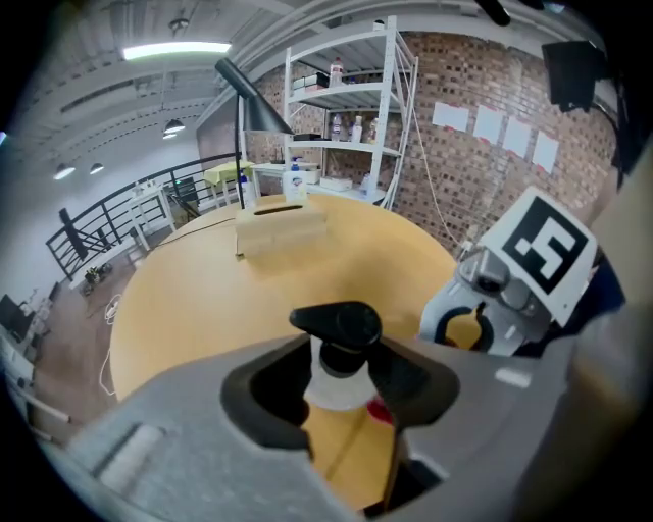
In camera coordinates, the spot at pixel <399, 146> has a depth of 119.8 cm.
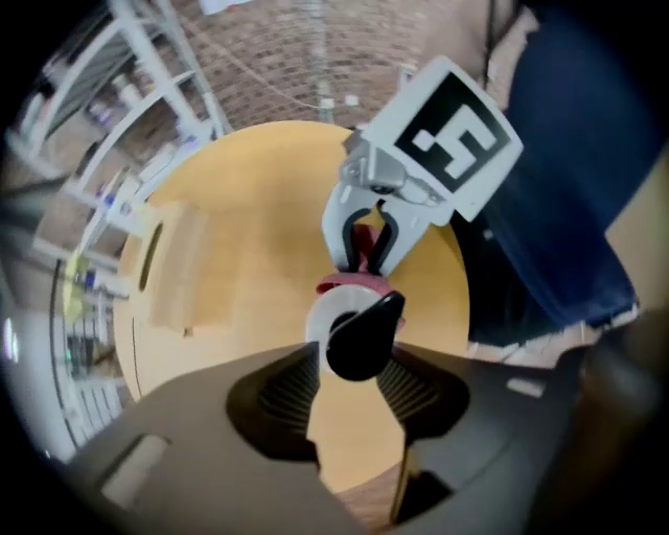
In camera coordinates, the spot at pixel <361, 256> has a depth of 17.3 cm.
